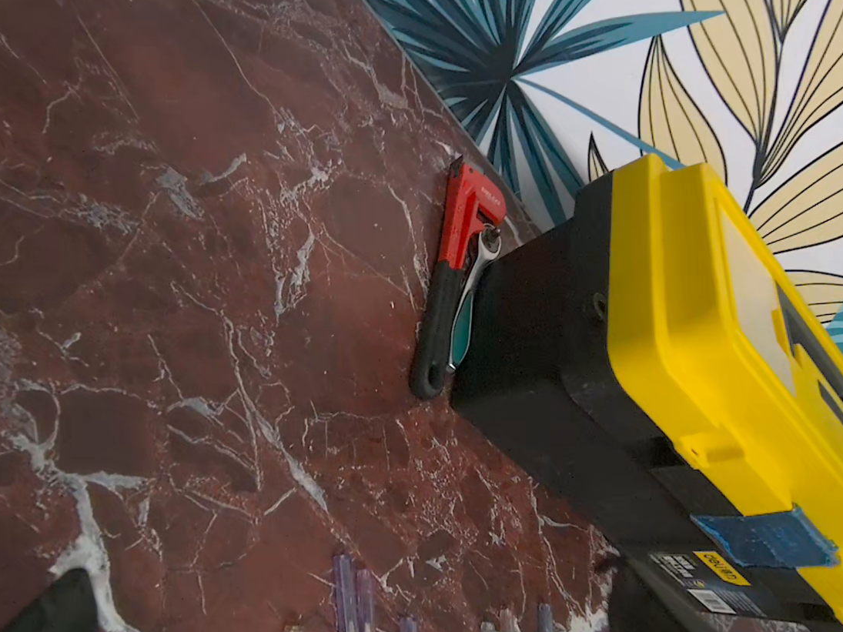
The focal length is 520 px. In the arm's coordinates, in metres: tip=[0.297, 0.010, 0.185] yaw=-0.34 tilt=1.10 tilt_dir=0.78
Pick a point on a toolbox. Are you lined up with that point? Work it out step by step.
Toolbox: at (653, 372)
Where the gripper would land if it went straight down: (83, 574)
Offset right in the image ≈ 0.204 m
Offset up in the image ≈ 0.083 m
Image right, in the arm's axes = (cos(yaw), sin(yaw)) = (cos(-0.34), sin(-0.34)) = (0.943, -0.333)
Image up, in the arm's axes = (-sin(yaw), cos(yaw)) = (0.333, 0.943)
Move = offset right × image right + offset up × image up = 0.204 × (0.943, -0.333) + 0.083 × (0.333, 0.943) = (0.220, 0.010) m
Goal = tip + move = (0.297, 0.010) + (0.220, 0.010) = (0.517, 0.020) m
Distance to move = √(0.220² + 0.010²) = 0.220 m
Lined up (within 0.02 m)? 0.220 ≥ 0.02, so no
